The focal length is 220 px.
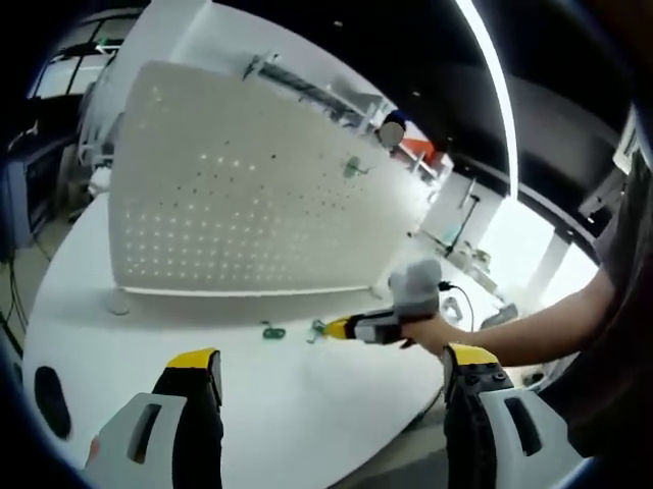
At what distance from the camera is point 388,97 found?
114.46 inches

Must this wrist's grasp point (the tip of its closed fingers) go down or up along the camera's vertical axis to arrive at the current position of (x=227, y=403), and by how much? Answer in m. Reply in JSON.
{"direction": "down", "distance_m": 0.159}

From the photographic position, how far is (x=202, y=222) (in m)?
0.294

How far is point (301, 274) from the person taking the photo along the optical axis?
0.485 meters

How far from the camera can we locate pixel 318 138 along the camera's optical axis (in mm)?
322

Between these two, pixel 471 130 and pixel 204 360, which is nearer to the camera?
pixel 204 360

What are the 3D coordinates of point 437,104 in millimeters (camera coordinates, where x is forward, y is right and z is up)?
(2499, 1663, 2244)

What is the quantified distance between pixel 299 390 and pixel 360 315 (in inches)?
6.32

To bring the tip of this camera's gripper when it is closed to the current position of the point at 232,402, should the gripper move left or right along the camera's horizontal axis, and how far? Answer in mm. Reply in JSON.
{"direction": "left", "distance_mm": 131}

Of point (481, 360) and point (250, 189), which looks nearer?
point (481, 360)

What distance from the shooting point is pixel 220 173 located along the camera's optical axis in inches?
10.65

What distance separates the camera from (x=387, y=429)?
26.0 cm

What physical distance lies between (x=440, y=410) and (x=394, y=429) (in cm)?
14.1

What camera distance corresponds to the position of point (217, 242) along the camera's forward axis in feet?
1.080

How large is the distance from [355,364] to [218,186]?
39.8cm

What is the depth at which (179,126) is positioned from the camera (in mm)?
197

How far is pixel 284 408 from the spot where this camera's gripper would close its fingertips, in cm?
22.7

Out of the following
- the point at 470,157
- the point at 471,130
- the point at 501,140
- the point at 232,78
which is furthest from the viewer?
the point at 470,157

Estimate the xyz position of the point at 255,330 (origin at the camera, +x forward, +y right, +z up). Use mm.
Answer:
(358, -135, -148)

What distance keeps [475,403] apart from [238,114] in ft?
1.153

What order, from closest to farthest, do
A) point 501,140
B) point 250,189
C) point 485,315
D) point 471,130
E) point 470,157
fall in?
point 250,189 < point 485,315 < point 501,140 < point 471,130 < point 470,157

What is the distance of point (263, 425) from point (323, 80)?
3.311 m

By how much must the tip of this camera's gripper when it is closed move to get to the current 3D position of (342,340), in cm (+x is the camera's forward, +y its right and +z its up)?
(30.7, 2.9, -14.4)

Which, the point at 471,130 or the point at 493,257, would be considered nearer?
the point at 471,130

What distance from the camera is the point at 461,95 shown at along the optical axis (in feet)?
6.368

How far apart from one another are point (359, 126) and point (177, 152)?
271.2 cm

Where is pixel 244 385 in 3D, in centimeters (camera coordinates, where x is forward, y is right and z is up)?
(25.2, -12.5, -19.9)
